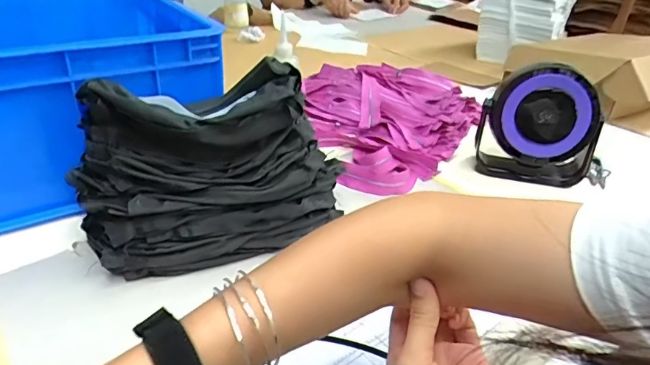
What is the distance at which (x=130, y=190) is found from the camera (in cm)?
46.4

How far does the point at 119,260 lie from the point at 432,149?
1.703ft

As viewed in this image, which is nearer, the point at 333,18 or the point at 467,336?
the point at 467,336

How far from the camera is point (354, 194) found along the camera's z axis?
0.680m

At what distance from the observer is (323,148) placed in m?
0.795

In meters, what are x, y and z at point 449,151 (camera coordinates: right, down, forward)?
(0.206, -0.052, 0.802)

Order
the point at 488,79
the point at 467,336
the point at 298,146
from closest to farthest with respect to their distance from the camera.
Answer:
the point at 467,336 → the point at 298,146 → the point at 488,79

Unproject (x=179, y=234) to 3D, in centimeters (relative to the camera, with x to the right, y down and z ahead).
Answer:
(-14.5, 5.2, 48.1)

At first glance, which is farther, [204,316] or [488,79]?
[488,79]

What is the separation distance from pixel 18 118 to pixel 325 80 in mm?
521

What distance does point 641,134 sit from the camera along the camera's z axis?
1.012 meters

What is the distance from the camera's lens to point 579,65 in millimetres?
1052

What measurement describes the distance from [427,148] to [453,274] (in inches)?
20.63

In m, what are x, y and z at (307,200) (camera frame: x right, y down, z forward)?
(-0.019, 0.020, 0.540)

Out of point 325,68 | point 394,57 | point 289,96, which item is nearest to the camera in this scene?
point 289,96

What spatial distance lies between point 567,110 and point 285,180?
524mm

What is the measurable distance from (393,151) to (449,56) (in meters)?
0.973

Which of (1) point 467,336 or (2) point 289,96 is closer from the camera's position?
(1) point 467,336

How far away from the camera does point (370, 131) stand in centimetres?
82.2

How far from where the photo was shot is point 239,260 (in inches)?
20.53

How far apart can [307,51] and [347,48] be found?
0.350 metres

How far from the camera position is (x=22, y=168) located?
641 mm

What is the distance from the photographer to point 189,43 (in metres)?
0.557
